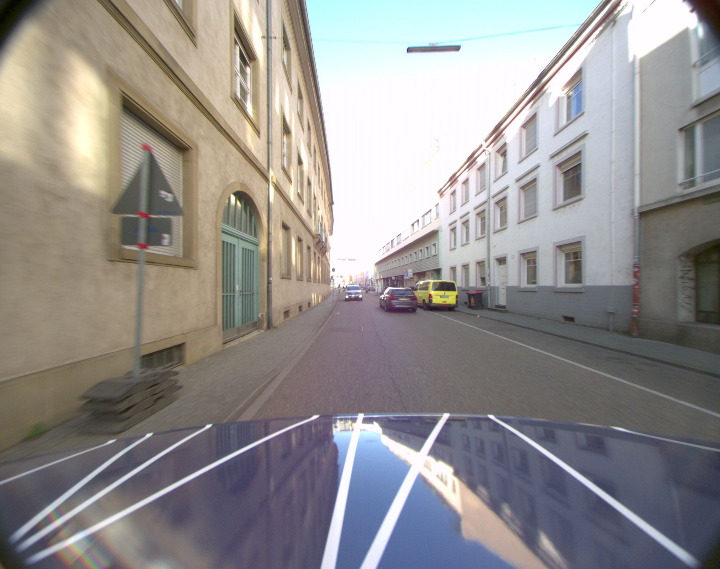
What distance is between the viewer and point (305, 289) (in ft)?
47.9

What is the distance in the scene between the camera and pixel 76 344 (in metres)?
2.81

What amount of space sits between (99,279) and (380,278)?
51993 millimetres

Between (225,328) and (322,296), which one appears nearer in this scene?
(225,328)

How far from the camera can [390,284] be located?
144 ft

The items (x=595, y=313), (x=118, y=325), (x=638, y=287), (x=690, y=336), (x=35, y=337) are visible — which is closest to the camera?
(x=35, y=337)

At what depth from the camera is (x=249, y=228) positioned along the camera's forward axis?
791cm

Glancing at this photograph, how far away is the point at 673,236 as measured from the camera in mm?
6091

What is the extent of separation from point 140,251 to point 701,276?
430 inches

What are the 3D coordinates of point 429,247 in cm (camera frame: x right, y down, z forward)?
(669, -388, 2469)

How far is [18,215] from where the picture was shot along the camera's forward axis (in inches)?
92.5

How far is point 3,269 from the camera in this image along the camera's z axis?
2246mm

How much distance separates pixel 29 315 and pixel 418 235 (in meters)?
28.9

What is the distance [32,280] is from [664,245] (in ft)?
37.5

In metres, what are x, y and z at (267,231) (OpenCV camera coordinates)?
(-3.08, -1.84, 8.28)

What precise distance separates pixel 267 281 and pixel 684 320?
11055 millimetres

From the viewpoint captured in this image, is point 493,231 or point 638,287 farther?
point 493,231

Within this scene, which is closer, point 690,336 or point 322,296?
point 690,336

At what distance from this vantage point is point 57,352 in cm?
264

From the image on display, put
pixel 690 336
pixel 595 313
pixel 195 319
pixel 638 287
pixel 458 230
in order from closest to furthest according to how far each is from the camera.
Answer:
pixel 195 319, pixel 690 336, pixel 638 287, pixel 595 313, pixel 458 230

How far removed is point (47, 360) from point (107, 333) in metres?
0.62

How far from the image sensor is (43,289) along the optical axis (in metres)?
2.53

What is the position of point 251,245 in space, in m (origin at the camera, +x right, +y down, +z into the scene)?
(-3.30, -1.25, 7.62)
